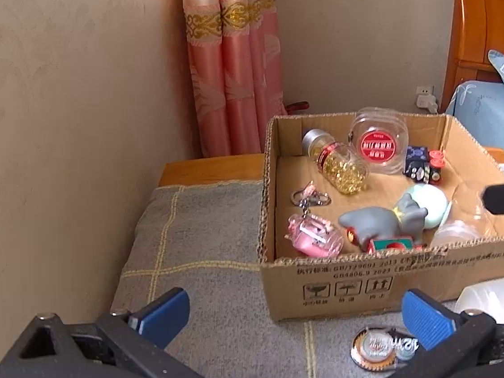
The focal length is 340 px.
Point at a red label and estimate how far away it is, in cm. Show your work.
Location: (378, 147)
Endpoints: (359, 146), (395, 146)
Apparent span = 395 - 359 = 36 px
Real span ≈ 4.4 cm
Depth = focal length · real span / apparent span = 340 · 4.4 / 36 = 41.6 cm
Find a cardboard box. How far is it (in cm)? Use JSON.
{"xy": [350, 284], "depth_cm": 24.5}
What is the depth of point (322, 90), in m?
1.326
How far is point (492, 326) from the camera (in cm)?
8.2
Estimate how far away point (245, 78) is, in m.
0.623
